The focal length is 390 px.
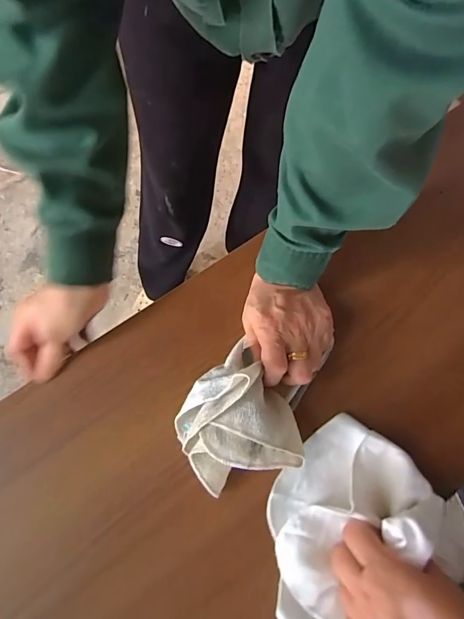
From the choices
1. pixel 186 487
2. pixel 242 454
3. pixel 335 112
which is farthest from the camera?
pixel 186 487

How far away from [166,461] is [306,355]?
0.159m

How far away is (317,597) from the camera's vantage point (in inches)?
12.20

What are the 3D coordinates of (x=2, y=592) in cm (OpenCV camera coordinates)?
(-19.1, 23.6, 32.4)

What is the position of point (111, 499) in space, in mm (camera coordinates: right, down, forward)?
(-108, 169, 347)

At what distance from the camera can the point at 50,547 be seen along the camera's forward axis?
33.7cm

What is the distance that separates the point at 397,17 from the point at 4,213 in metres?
1.304

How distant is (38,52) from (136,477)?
34.2cm

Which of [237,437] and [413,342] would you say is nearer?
[237,437]

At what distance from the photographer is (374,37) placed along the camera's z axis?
173mm

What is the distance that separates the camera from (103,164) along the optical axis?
312 millimetres

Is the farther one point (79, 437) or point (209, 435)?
point (79, 437)

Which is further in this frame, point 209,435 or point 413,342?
point 413,342

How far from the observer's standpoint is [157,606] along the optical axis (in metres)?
0.312

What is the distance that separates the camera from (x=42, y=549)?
337 mm

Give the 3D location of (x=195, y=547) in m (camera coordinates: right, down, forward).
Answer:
(-0.030, 0.200, 0.327)

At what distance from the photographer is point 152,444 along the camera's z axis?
1.185ft

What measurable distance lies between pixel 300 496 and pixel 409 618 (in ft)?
0.369

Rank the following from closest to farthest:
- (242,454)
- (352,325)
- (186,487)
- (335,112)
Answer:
1. (335,112)
2. (242,454)
3. (186,487)
4. (352,325)

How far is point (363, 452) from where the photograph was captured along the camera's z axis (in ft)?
1.128

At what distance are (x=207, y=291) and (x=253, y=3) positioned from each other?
23.8 centimetres

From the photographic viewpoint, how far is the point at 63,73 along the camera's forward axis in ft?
0.889

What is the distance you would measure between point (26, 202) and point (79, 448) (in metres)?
1.082
